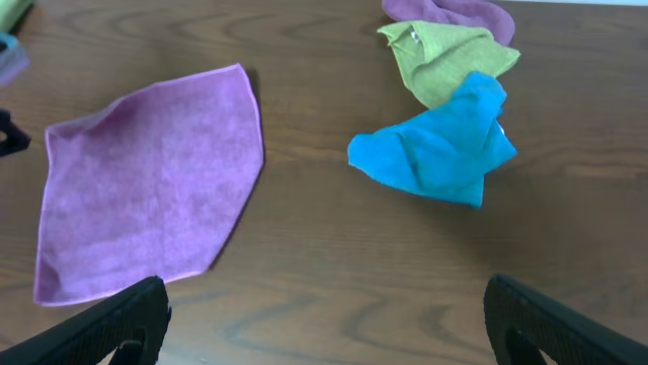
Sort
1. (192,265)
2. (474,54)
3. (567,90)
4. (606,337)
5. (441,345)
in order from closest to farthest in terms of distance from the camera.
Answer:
(606,337) < (441,345) < (192,265) < (474,54) < (567,90)

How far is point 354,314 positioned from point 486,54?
39.8cm

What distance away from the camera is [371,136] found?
0.427 m

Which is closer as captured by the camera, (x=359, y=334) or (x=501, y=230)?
(x=359, y=334)

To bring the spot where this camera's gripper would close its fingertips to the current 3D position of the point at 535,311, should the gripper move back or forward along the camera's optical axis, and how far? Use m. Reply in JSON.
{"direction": "back", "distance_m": 0.021}

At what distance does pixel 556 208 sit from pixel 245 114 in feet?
1.480

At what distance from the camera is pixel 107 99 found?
1.654ft

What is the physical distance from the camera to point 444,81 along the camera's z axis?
1.549ft

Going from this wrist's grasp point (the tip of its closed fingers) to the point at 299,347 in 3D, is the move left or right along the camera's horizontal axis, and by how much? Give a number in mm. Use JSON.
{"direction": "left", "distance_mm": 24}

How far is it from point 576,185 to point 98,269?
25.00 inches

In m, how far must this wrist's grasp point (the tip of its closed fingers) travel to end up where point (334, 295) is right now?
0.313

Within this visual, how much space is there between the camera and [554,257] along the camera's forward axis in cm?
40.8

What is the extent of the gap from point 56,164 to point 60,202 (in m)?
0.061

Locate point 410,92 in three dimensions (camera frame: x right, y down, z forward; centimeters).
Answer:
(13.9, -13.7, 50.9)

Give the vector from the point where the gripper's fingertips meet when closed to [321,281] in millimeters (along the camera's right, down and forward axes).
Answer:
(1, 86, 302)

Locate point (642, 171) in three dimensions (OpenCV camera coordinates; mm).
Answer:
(449, -13, 455)

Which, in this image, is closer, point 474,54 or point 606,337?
point 606,337

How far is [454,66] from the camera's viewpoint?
0.468 metres

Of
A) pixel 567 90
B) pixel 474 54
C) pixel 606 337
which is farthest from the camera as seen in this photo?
pixel 567 90

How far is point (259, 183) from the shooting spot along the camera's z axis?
17.68 inches

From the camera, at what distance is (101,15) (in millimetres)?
576

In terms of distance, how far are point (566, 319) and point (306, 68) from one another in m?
0.512

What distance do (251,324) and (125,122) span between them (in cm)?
34.8

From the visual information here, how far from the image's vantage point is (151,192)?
44.3 cm

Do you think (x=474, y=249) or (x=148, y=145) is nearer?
(x=474, y=249)

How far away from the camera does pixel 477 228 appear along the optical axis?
423 mm

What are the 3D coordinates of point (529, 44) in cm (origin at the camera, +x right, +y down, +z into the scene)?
(35.1, -23.1, 54.9)
